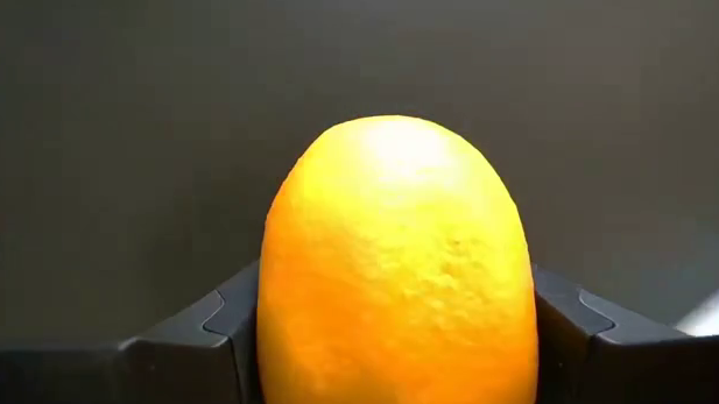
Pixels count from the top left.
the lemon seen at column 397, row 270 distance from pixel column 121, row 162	6 inches
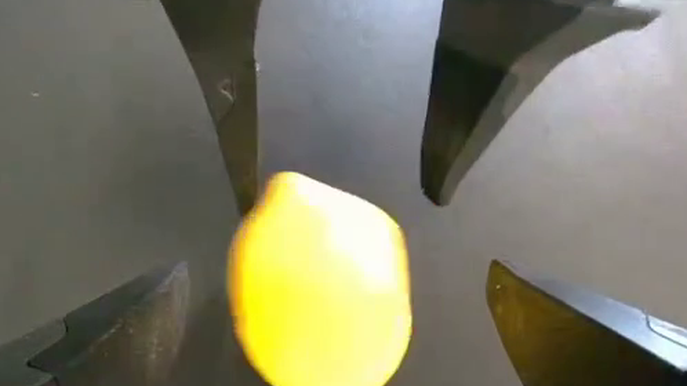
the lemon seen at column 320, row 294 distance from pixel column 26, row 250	4 inches
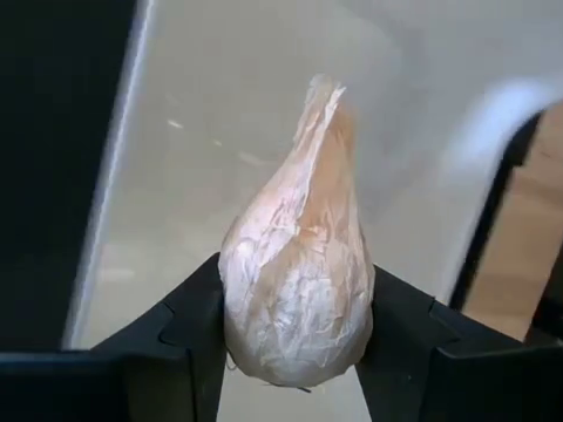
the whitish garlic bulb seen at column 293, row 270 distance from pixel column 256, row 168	4 inches
